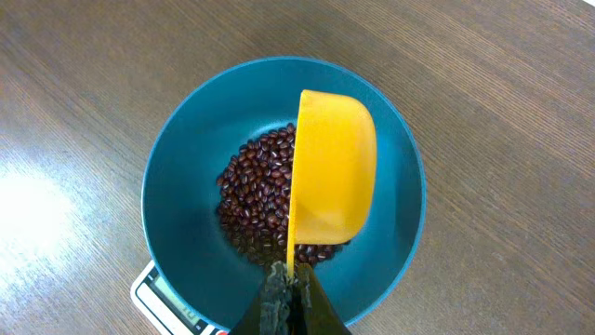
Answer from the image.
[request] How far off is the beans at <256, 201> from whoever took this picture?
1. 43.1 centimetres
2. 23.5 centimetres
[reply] 2.
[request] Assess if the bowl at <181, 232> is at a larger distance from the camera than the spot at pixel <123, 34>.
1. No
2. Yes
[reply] 1.
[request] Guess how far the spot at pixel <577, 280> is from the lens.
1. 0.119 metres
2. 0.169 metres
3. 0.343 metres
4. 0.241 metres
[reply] 4.
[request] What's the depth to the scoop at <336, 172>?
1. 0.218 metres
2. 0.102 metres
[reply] 2.
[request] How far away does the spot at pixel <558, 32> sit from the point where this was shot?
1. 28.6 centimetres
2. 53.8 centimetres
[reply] 1.
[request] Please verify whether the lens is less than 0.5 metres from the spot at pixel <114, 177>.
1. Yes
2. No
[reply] 1.
